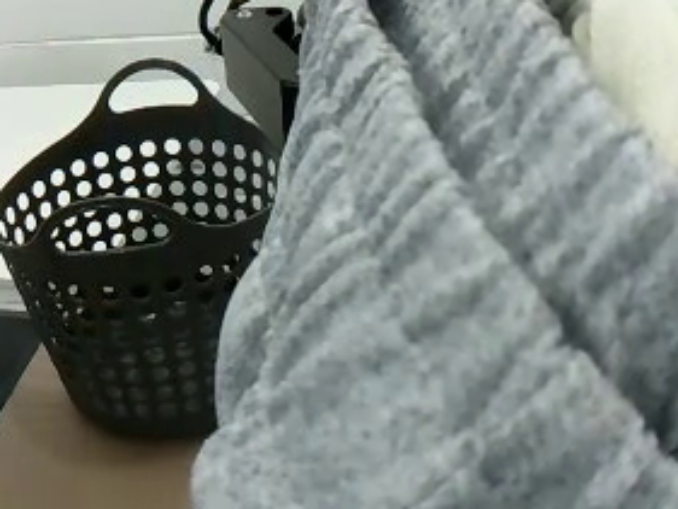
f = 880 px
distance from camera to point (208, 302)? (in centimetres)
62.2
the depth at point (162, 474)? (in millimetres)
660
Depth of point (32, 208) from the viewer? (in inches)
28.7
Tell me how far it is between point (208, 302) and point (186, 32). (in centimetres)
123.0
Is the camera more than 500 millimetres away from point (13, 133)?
Yes.
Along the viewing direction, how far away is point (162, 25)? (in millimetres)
1727
